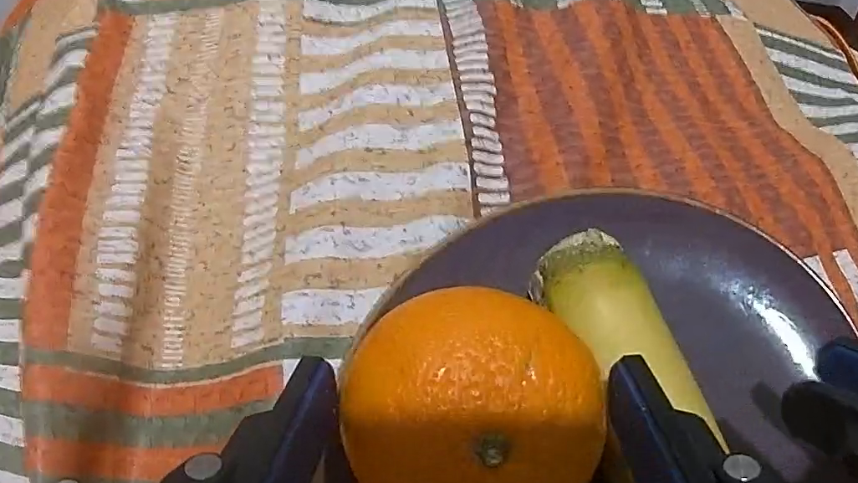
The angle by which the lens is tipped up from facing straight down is 31°.
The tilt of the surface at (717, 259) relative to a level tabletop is 16°.
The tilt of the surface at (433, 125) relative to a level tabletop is 0°.
